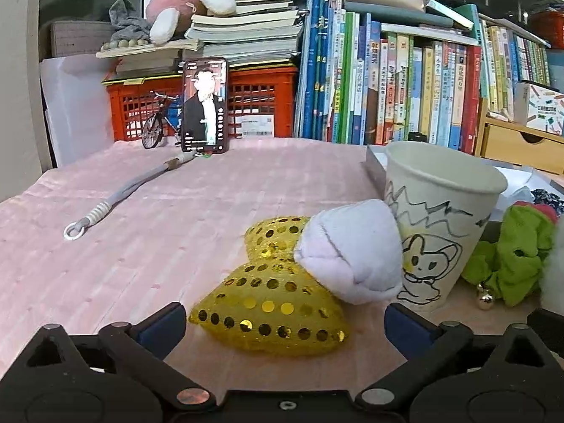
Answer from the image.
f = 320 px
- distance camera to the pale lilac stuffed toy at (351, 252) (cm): 15.0
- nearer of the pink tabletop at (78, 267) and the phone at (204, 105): pink tabletop
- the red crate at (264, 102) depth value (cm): 51.8
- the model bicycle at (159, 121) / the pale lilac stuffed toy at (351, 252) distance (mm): 503
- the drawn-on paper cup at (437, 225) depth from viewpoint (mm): 147
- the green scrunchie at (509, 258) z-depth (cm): 15.3
